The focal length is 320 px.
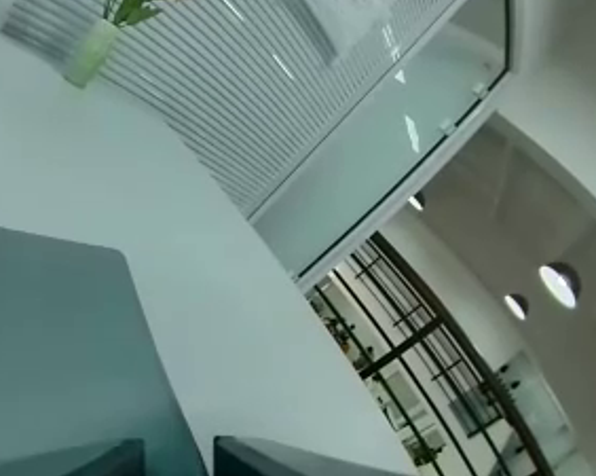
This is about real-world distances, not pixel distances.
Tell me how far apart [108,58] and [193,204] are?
1.650ft

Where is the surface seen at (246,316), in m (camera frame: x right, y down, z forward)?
(-0.045, 0.072, 0.285)

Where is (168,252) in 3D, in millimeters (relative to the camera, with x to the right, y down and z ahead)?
(-110, 11, 257)

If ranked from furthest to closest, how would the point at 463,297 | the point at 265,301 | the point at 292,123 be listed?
1. the point at 463,297
2. the point at 292,123
3. the point at 265,301

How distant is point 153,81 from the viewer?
0.713 meters

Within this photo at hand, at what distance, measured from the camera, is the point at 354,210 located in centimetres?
198.8

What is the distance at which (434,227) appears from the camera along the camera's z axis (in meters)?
5.779

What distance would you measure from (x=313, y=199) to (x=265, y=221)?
0.283 meters

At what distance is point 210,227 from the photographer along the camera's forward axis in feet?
1.285

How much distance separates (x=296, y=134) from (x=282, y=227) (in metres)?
0.609

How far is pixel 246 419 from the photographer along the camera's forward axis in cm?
17.8

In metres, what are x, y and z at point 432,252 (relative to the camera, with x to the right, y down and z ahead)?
(2.354, 0.220, 5.813)

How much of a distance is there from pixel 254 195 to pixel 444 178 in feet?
15.780

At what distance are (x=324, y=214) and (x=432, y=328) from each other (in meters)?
0.867

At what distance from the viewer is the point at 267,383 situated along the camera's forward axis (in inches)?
8.99

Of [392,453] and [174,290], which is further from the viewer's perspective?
[392,453]

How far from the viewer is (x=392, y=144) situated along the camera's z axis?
174.5cm

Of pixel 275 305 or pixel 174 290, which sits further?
pixel 275 305

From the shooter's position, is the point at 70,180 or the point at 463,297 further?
the point at 463,297

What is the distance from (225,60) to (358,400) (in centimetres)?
84.2

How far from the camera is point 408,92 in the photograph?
1510 mm

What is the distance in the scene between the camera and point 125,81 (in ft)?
2.176

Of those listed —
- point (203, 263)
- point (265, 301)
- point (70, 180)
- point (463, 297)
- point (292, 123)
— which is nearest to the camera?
point (70, 180)
